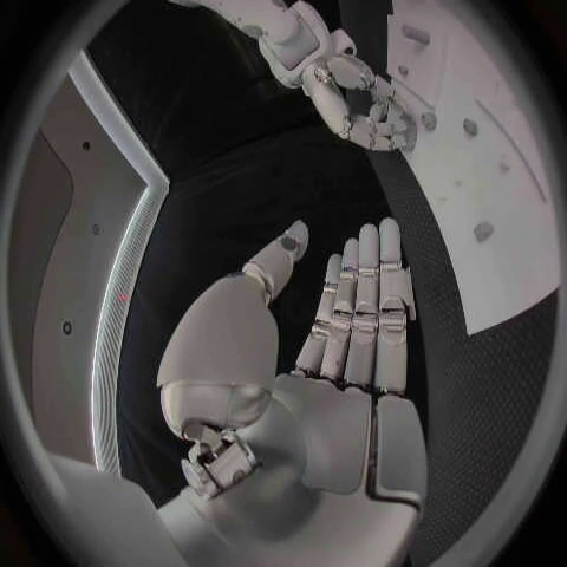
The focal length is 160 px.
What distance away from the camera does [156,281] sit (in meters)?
1.158

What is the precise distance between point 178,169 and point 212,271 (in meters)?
1.529

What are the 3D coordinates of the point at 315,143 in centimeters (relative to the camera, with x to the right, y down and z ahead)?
(22.5, -85.7, 103.2)

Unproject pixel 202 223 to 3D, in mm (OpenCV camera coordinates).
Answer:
(-666, -386, 1145)

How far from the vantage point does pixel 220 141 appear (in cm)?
129.9

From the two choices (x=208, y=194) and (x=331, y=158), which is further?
(x=208, y=194)

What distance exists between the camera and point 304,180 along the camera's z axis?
0.939 meters

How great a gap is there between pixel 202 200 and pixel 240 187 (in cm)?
42.8

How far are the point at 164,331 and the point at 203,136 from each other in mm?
1498

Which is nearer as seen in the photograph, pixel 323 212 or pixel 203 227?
pixel 323 212

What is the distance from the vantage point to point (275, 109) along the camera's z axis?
1.037m

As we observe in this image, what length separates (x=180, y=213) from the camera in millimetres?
1356

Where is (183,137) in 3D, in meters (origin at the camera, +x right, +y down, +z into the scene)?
(-1.076, -1.233, 1.207)

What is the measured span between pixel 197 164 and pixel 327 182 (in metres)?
1.583

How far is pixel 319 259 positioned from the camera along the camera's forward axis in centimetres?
74.8

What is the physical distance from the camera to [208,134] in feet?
4.000

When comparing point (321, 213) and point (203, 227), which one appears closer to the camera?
point (321, 213)

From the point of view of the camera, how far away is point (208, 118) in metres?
1.083

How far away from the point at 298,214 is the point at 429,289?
2.468ft

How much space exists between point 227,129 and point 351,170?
1.193 meters

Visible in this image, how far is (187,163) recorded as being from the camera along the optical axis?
1.496 meters
